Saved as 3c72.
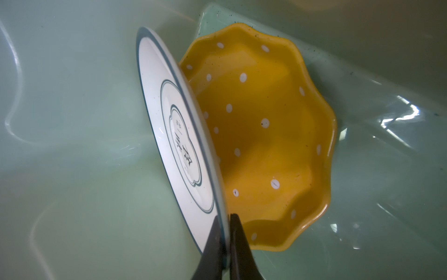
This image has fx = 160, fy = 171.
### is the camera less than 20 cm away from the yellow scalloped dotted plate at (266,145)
yes

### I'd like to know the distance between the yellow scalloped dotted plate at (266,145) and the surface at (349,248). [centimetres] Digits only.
9.4

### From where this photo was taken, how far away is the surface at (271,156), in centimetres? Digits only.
13.9

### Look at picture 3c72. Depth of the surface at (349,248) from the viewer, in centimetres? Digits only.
11.9

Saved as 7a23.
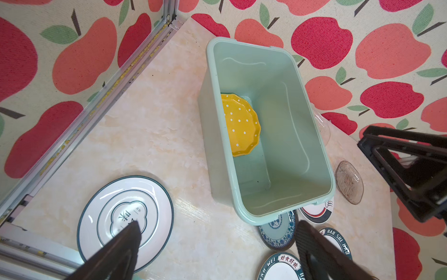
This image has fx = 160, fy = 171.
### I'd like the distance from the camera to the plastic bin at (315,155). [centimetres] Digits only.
40.3

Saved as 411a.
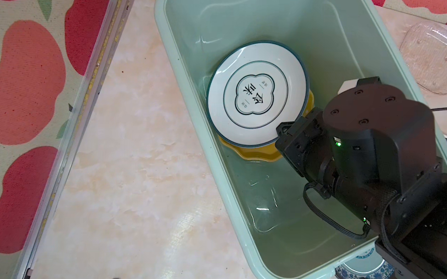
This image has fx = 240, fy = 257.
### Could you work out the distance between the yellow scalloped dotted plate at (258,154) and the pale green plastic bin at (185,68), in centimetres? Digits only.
20.2

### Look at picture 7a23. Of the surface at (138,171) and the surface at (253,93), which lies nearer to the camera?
surface at (138,171)

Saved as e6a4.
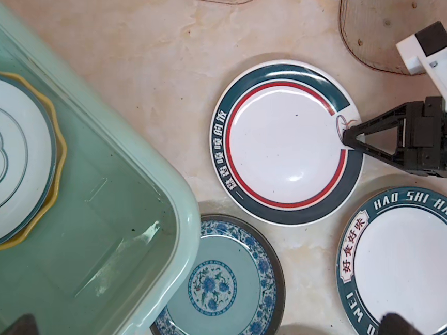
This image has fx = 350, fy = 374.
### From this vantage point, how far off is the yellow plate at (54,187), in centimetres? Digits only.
36.7

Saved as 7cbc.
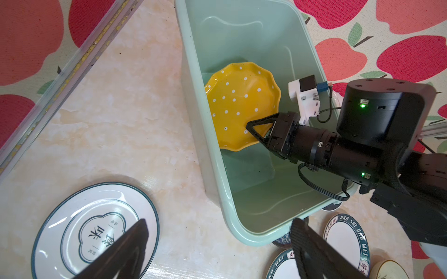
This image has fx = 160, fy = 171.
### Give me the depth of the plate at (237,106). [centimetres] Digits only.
34.0

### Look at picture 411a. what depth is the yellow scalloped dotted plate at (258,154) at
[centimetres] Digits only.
41.8

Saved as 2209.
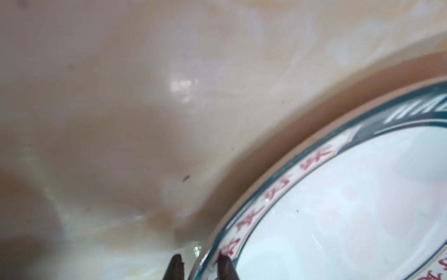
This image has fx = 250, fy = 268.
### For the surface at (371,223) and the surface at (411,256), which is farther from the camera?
surface at (411,256)

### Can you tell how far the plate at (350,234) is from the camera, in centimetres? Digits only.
13.8

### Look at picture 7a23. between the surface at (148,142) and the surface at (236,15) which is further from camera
surface at (236,15)

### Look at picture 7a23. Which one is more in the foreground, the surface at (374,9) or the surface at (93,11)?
surface at (93,11)

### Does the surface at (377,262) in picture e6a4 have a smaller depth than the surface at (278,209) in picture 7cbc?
no

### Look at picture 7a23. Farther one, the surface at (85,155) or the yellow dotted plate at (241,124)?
yellow dotted plate at (241,124)

